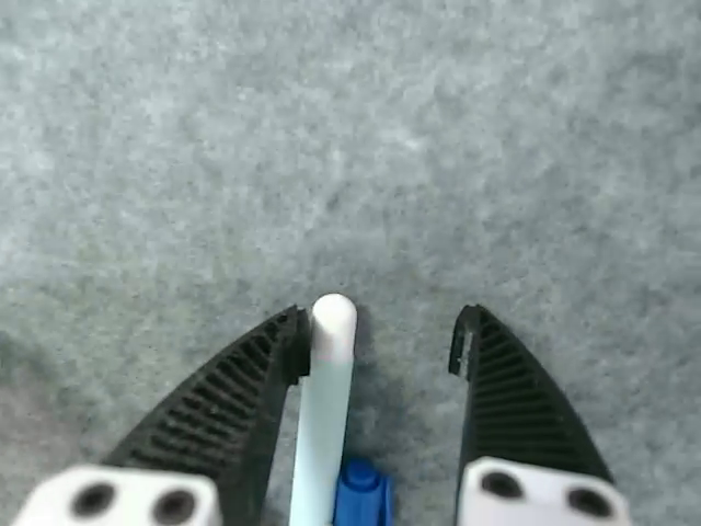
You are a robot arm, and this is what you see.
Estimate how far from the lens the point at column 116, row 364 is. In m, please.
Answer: Depth: 0.136 metres.
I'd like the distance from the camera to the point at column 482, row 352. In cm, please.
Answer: Somewhere near 10.8 centimetres.
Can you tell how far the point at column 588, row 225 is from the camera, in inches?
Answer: I'd say 4.4 inches.
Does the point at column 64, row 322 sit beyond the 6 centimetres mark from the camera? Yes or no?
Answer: Yes
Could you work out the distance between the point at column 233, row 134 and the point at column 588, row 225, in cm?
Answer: 8.3 centimetres or so.
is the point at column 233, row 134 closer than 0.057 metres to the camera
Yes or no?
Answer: No
